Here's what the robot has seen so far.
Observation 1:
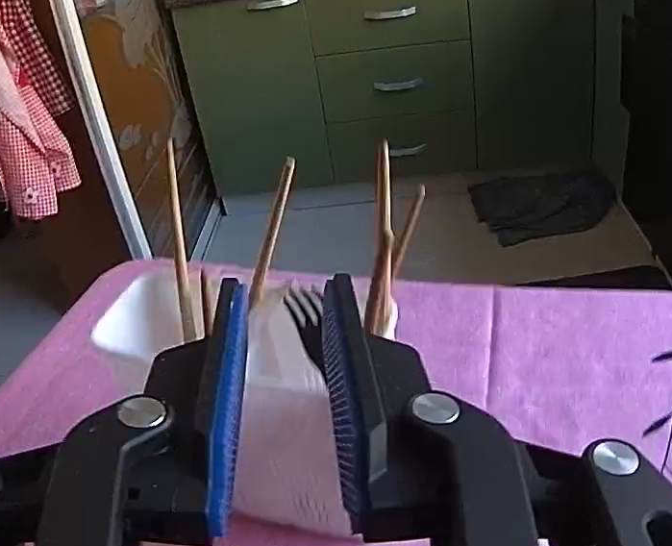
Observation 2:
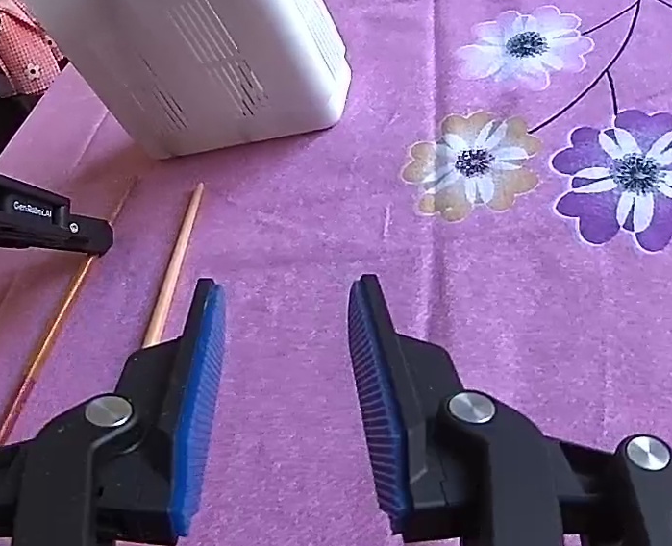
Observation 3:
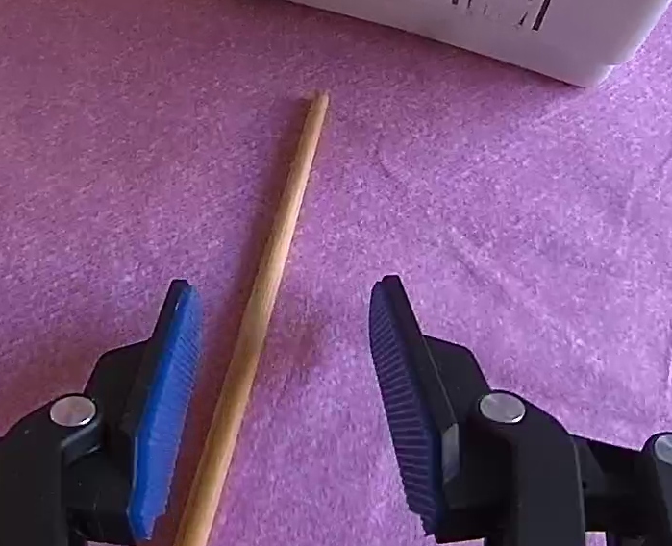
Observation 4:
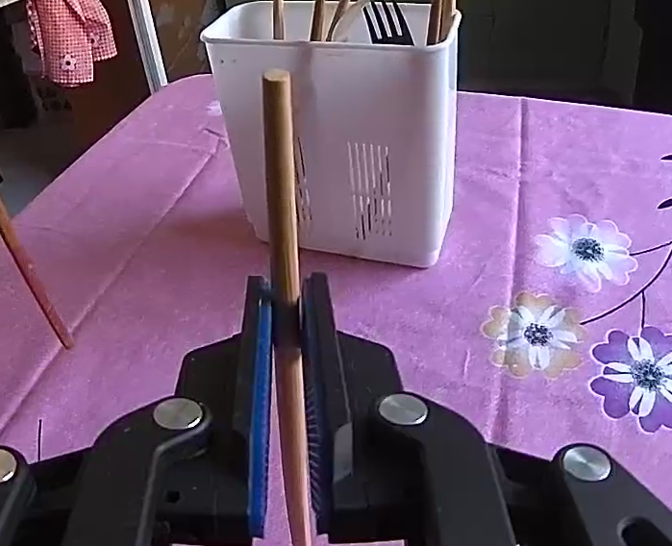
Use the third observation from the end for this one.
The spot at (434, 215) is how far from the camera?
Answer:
~25cm.
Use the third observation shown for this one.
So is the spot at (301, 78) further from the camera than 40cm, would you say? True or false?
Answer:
False.
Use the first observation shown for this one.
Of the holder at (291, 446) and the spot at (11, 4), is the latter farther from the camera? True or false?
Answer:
True.
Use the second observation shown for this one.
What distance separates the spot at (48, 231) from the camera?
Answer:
~24cm.
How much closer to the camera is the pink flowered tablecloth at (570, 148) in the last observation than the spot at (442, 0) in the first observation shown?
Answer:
107cm.
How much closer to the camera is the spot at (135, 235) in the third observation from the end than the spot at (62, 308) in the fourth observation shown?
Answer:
7cm.
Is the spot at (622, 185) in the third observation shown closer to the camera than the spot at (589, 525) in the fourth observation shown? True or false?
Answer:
False.
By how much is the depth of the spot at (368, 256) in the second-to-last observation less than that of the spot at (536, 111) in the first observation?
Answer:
161cm.
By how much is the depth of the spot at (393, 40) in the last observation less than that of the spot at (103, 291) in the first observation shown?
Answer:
24cm.
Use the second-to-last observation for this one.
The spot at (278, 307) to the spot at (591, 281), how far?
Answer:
~8cm.
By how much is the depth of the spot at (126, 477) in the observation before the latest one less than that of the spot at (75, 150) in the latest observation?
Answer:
186cm.
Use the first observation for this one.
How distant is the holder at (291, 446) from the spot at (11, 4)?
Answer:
~120cm.
